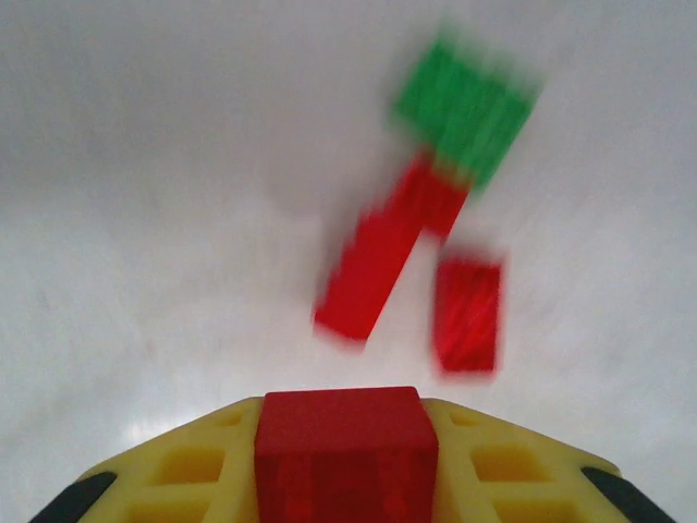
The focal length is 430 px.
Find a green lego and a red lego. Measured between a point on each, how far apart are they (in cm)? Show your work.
Green lego: pixel (465, 109), depth ≈ 21.1 cm
Red lego: pixel (344, 457), depth ≈ 6.2 cm
Offset across the image ≈ 12.0 cm
Depth offset = 21.1 - 6.2 = 14.9 cm
Total distance = √(offset across the image² + depth offset²) = √(12.0² + 14.9²) = 19.1 cm
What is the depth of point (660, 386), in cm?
26.0
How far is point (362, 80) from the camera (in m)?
0.22
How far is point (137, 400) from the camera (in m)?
0.21
